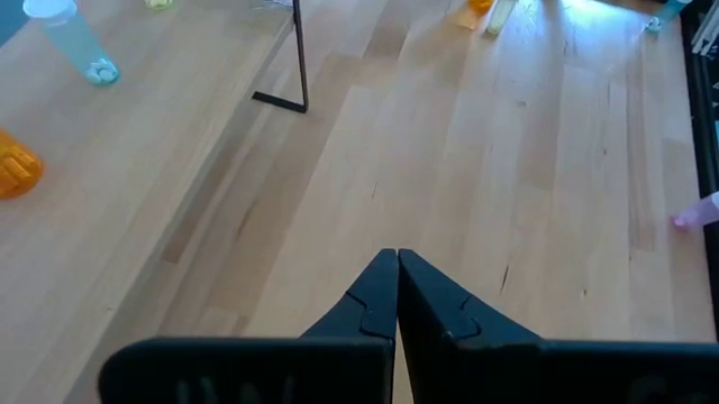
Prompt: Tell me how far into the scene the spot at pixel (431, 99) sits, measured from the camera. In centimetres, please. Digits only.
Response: 48.9

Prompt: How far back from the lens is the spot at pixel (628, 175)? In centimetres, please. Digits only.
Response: 46.3

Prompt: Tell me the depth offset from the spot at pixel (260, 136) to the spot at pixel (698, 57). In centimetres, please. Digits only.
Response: 11.8

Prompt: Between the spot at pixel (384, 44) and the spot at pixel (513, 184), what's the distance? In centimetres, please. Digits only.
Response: 27.1

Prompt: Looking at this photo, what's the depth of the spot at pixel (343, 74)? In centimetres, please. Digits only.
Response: 49.5

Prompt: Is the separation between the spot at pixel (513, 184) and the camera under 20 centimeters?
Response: No.

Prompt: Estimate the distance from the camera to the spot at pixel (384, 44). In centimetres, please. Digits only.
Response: 52.4

